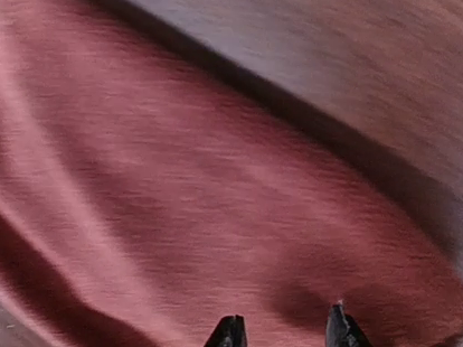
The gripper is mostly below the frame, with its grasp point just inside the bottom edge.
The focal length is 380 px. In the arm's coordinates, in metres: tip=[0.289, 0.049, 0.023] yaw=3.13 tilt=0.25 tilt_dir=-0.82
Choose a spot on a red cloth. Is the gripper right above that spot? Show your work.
Red cloth: pixel (130, 204)
Where the gripper would land: (294, 303)
Gap right in the picture: about -0.049 m
Gap up in the picture: about 0.029 m
Picture right, in the arm's axes = (cos(yaw), sin(yaw)) = (cos(3.13), sin(3.13)) = (-1.000, 0.012)
Picture up, in the arm's axes = (-sin(yaw), cos(yaw)) = (-0.012, -1.000)
Move = gap right * picture right + gap up * picture up = -0.049 * (-1.000, 0.012) + 0.029 * (-0.012, -1.000) = (0.049, -0.030) m
New position = tip + move = (0.289, 0.049) + (0.049, -0.030) = (0.338, 0.019) m
Length of the move = sqrt(0.049^2 + (-0.030)^2) = 0.057 m
Lined up (within 0.02 m)? 0.057 >= 0.02, so no
